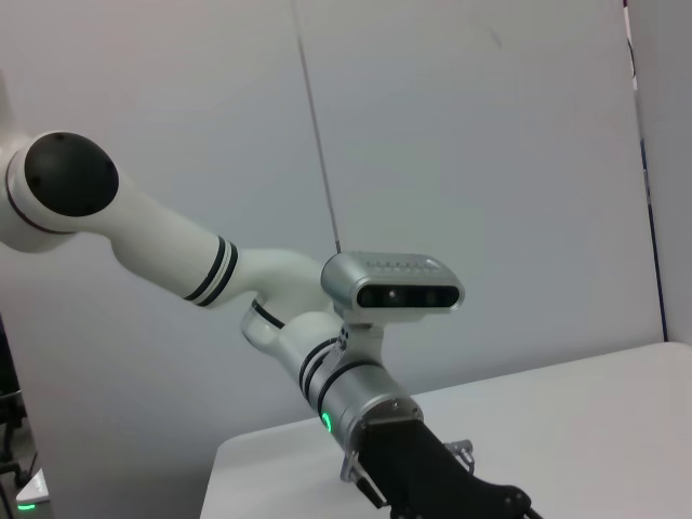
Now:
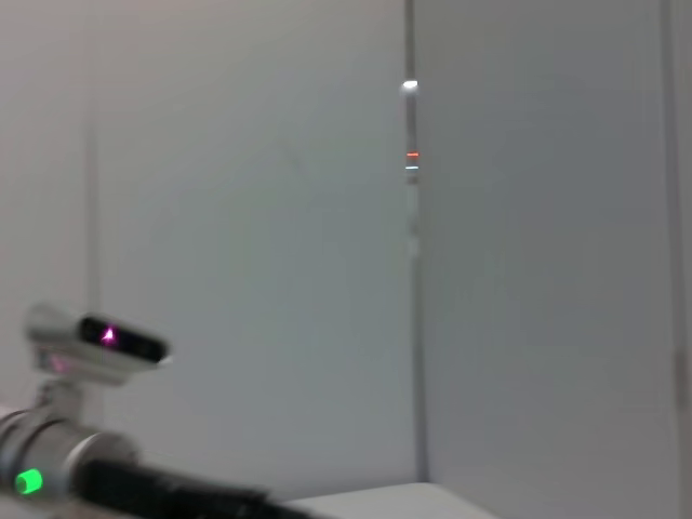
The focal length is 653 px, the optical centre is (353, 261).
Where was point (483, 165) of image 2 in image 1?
out of view
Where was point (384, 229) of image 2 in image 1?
[605, 85]
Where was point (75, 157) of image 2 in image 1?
[295, 90]
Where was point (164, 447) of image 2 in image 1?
[422, 331]
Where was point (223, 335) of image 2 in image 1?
[455, 226]
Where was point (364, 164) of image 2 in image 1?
[572, 20]
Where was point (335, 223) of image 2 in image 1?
[549, 91]
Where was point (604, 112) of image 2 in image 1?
out of view
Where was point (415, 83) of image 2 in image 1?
out of view
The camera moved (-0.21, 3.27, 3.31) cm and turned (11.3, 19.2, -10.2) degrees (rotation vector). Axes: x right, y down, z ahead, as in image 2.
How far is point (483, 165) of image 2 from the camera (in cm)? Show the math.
Same point in image 1: out of view, so can't triangulate
Estimated depth ≈ 86.4 cm
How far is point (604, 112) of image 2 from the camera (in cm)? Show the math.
Same point in image 1: out of view, so can't triangulate
Estimated depth ≈ 69.2 cm
